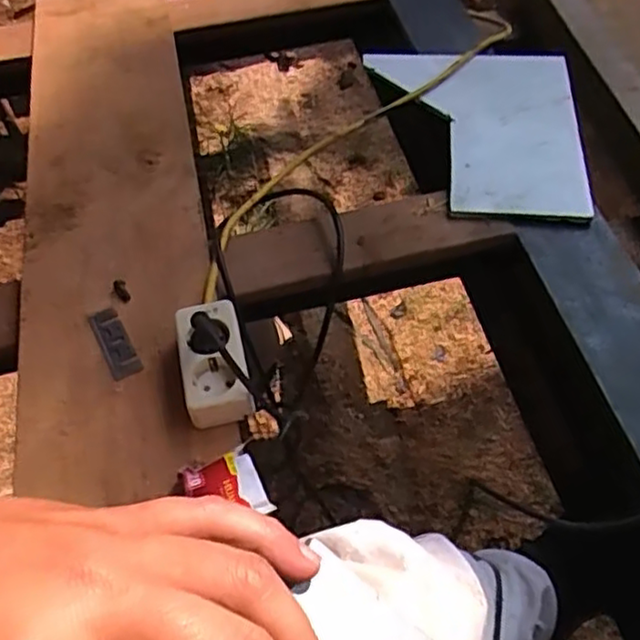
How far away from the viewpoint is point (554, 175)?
780 millimetres

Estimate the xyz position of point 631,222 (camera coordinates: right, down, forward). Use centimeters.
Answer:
(41.5, -12.9, 91.2)

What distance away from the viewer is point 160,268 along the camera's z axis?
71.1 centimetres

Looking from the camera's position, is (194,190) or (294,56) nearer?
(194,190)

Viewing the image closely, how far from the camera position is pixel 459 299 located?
1.909 metres

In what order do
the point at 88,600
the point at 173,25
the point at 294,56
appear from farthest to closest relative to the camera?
the point at 294,56, the point at 173,25, the point at 88,600

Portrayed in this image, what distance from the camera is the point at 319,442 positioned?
1.666 meters

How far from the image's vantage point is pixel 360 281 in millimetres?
748

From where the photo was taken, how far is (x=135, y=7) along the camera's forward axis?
1031 millimetres

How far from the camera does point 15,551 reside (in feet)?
0.587

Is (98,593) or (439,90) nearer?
(98,593)

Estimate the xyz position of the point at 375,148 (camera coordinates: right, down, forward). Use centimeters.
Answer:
(18.9, -59.0, 234.8)

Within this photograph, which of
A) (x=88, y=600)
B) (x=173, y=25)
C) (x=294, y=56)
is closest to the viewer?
(x=88, y=600)

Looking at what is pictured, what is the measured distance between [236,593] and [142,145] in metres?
0.723

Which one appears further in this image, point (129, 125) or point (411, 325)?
point (411, 325)

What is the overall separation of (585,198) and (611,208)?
0.207 m

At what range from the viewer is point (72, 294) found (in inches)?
27.42

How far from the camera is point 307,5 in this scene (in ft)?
3.505

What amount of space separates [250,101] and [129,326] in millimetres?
2112

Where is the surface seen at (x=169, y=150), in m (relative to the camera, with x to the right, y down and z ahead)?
(-0.182, -0.204, 0.826)

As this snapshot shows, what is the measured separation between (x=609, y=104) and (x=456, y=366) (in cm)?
94.4

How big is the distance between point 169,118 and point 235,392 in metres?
0.433

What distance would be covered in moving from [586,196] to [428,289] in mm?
1195
